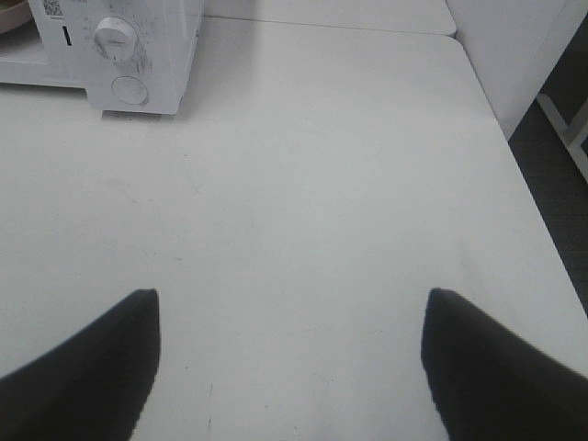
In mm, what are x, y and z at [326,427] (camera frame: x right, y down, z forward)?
(24, 161, 331)

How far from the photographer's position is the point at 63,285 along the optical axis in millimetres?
385

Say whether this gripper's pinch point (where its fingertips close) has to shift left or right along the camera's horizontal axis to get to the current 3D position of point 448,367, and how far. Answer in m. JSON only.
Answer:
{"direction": "right", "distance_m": 0.035}

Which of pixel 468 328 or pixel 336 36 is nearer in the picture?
pixel 468 328

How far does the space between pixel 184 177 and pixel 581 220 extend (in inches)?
55.39

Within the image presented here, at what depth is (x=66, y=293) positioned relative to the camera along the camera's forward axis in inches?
14.96

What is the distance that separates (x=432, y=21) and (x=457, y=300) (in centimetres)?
70.8

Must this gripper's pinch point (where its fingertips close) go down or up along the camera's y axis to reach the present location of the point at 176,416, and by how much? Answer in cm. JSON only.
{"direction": "down", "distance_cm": 12.1}

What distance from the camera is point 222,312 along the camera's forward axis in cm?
38.0

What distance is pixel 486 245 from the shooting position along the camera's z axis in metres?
0.449

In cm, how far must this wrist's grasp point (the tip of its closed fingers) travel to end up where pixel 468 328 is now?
4.4

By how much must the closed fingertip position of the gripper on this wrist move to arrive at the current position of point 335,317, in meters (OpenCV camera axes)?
(0.035, 0.065, 0.265)

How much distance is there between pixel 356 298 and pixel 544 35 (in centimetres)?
35.5

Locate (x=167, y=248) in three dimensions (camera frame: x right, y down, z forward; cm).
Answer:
(-11.4, 4.2, 41.5)

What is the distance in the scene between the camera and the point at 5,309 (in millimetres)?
368

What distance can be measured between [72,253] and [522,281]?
1.331 ft

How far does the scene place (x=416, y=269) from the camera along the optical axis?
0.423 meters

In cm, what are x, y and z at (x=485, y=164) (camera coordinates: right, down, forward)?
(21.9, -4.3, 52.5)

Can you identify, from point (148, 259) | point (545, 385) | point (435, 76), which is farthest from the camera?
point (435, 76)

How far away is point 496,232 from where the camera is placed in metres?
0.460

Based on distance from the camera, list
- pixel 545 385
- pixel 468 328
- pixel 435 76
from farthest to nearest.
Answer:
pixel 435 76 → pixel 468 328 → pixel 545 385

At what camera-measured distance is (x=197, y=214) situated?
1.452ft

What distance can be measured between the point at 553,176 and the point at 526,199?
49.03 inches

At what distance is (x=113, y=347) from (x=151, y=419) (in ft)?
0.903

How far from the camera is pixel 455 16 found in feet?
2.376

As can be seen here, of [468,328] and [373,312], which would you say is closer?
[468,328]

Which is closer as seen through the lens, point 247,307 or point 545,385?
point 545,385
